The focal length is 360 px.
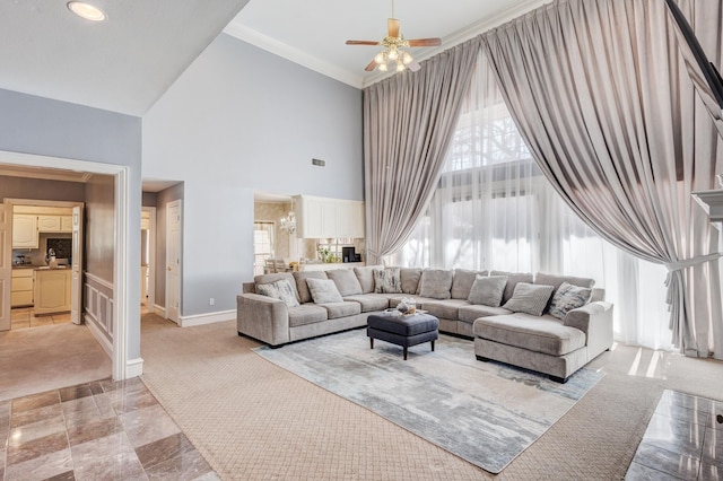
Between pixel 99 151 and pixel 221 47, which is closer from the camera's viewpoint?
pixel 99 151

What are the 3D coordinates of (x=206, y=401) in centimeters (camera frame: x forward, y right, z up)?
(311, -132, -137)

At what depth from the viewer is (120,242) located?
3631 mm

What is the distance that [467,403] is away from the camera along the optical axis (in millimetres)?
3045

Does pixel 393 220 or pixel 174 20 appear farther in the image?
pixel 393 220

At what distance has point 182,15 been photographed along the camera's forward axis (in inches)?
83.7

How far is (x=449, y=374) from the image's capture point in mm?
3713

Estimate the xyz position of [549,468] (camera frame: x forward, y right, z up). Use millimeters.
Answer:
(2199, 1133, -1372)

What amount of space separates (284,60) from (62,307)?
6.50 m

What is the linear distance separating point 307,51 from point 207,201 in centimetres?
375

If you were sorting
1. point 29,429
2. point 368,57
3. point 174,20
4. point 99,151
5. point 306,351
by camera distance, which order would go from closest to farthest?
1. point 174,20
2. point 29,429
3. point 99,151
4. point 306,351
5. point 368,57

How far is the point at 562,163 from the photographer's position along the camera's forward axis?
517 centimetres

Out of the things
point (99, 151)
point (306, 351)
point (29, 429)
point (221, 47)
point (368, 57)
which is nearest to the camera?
point (29, 429)

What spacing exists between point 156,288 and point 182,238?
1728mm

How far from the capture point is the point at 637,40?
180 inches

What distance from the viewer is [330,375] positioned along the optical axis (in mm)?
3695

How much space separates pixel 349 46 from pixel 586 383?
22.5ft

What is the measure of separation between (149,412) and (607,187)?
5.68m

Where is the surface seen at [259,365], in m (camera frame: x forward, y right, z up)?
(4.00, -1.12, -1.37)

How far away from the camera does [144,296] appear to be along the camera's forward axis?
8.22 meters

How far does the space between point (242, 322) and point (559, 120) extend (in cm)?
533

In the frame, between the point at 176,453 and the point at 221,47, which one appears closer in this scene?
the point at 176,453

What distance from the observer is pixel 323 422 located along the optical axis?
8.97ft
